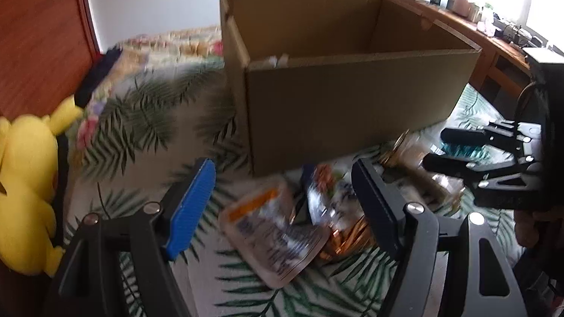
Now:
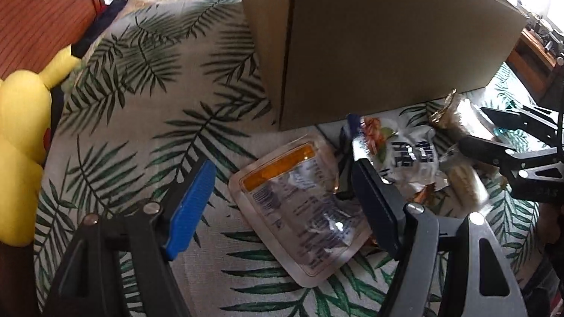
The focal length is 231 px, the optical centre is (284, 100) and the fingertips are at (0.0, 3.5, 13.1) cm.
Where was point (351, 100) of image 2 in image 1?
[310, 150]
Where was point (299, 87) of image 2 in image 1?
[263, 150]
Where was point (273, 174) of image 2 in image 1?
[248, 210]
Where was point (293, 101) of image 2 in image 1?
[262, 157]
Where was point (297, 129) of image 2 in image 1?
[267, 176]
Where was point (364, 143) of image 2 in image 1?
[315, 185]
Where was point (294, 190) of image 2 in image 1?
[262, 220]
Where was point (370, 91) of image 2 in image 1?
[328, 141]
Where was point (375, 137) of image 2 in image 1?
[326, 180]
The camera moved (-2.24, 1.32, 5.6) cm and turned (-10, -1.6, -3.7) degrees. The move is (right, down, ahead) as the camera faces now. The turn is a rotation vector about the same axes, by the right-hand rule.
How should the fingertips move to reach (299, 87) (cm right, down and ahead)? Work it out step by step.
In image 1: (263, 150)
Lens distortion: small
Corrected for the turn = (263, 150) rotated by (10, 1.6, 3.7) degrees = (268, 108)
Shift in x = 268 - 299 = -31 px
Pixels from centre = 268 - 284 = -16 px
Depth = (focal length * move right - pixels from centre * move ahead) / shift = (231 * (-2.24) - (-16) * 5.6) / (-31) = (-517.44 - (-89.6)) / (-31) = -427.84 / (-31) = 13.8 cm
Right of the camera = (x - centre x) * depth / focal length = (299 - 284) * 13.8 / 231 = 0.9 cm
Down from the camera = (y - centre y) * depth / focal length = (87 - 100) * 13.8 / 231 = -0.8 cm
From the fingertips = (right, down, depth) - fingertips = (0.9, -0.8, 13.8) - (0.0, 3.5, 13.1) = (0.9, -4.3, 0.7) cm
Is that point where the fingertips would close? no
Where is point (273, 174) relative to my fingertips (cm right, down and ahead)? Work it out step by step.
In image 1: (248, 210)
Lens distortion: too large to triangulate
Depth: about 13.1 cm
Right of the camera = (x - centre x) * depth / focal length = (273 - 284) * 13.1 / 231 = -0.6 cm
Down from the camera = (y - centre y) * depth / focal length = (174 - 100) * 13.1 / 231 = 4.2 cm
From the fingertips = (right, down, depth) - fingertips = (-0.6, 4.2, 13.1) - (0.0, 3.5, 13.1) = (-0.6, 0.7, 0.0) cm
Is that point where the fingertips would close? yes
